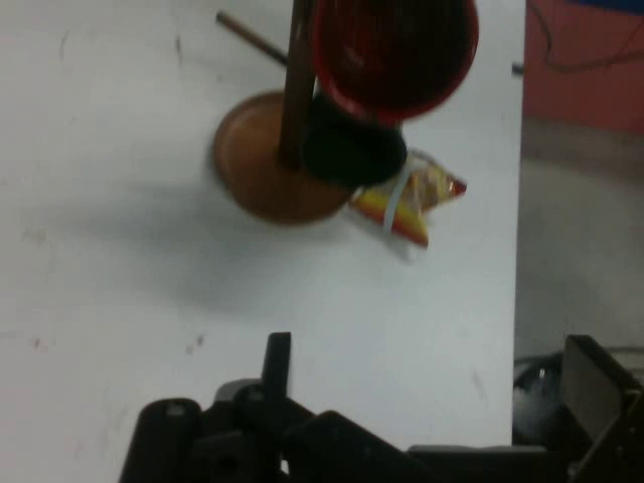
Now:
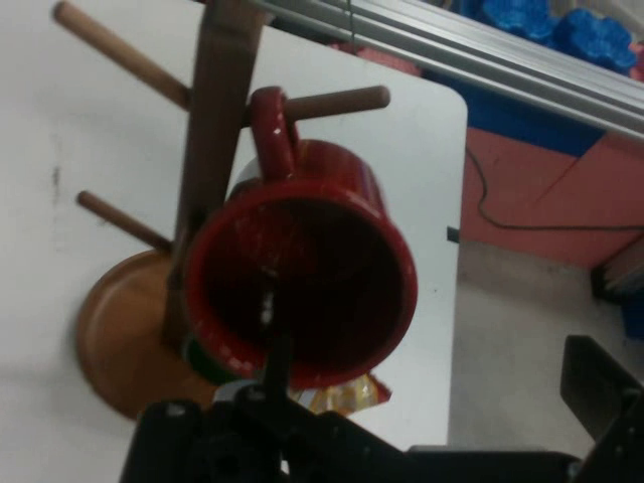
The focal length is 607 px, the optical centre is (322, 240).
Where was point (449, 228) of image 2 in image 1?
[514, 65]
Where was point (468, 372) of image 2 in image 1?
[541, 239]
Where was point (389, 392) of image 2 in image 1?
[464, 186]
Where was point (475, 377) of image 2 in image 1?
[548, 243]
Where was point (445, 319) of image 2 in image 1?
[512, 140]
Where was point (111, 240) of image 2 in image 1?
[227, 90]
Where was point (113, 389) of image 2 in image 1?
[246, 195]
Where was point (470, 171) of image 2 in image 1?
[537, 44]
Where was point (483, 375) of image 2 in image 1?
[556, 241]
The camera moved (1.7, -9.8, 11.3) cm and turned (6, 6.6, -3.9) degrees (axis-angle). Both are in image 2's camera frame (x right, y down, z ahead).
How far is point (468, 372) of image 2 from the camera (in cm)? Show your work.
Same point in image 1: (541, 239)
Lens distortion: small
Without the rotation = (541, 239) rotated by (-6, -6.6, 3.9) degrees = (463, 314)
Shift in y = 314 - 372 = -58 px
Pixels from centre = 314 - 240 = 74 px
Depth = (focal length * move down - pixels from centre * move ahead) / shift = (607 * (-9.8) - 74 * 11.3) / (-58) = (-5948.6 - 836.2) / (-58) = -6784.8 / (-58) = 117.0 cm
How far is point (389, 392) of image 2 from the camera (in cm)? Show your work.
Same point in image 1: (464, 186)
Lens distortion: small
Without the rotation = (464, 186) rotated by (-6, -6.6, 3.9) degrees = (393, 257)
Shift in y = 257 - 392 = -135 px
Pixels from centre = 257 - 240 = 17 px
Depth = (focal length * move down - pixels from centre * move ahead) / shift = (607 * (-9.8) - 17 * 11.3) / (-135) = (-5948.6 - 192.1) / (-135) = -6140.7 / (-135) = 45.5 cm
